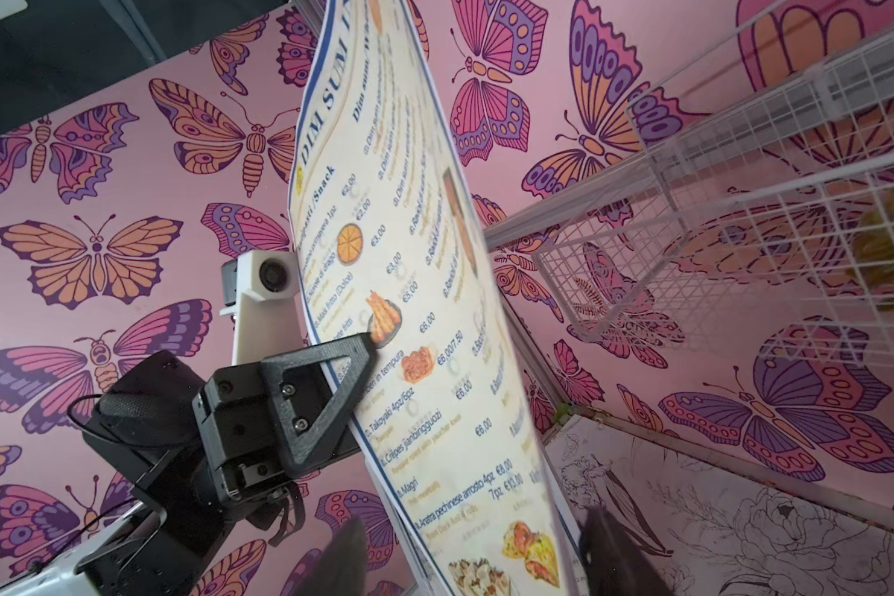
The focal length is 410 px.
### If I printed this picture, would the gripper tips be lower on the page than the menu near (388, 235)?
Yes.

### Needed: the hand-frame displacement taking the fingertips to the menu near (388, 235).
Shift 4.6 centimeters left, 2.7 centimeters up and 13.3 centimeters forward.

